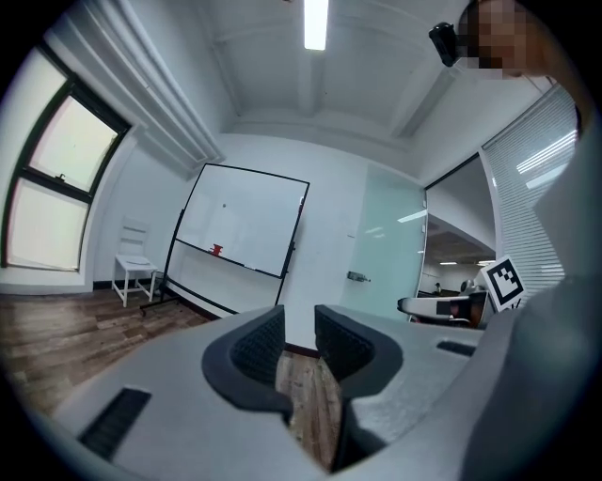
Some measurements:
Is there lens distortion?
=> Yes, strong fisheye distortion
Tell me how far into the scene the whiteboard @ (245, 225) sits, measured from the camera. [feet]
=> 4.1 feet
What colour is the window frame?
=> The window frame is black.
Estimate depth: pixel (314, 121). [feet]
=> 6.6 feet
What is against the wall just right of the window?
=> A white chair
